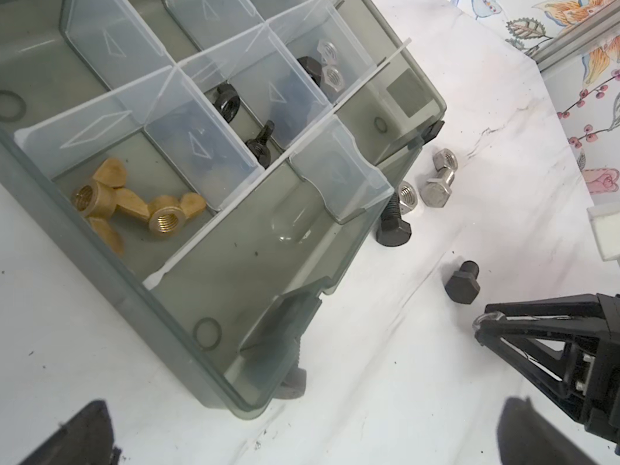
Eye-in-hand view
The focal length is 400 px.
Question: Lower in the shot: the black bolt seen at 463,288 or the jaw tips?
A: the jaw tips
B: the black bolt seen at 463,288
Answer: A

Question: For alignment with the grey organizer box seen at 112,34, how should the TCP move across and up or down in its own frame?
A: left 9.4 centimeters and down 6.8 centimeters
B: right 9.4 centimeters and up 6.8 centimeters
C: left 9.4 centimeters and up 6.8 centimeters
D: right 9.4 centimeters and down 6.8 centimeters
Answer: C

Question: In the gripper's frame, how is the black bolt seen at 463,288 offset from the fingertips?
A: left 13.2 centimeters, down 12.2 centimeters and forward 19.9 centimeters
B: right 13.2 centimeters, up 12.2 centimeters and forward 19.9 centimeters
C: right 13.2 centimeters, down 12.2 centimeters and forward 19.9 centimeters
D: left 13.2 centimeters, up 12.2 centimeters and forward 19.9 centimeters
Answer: C

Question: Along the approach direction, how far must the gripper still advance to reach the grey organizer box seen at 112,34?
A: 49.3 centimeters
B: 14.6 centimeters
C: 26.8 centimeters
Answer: B

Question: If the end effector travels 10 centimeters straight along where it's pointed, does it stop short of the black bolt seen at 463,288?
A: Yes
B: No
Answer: A

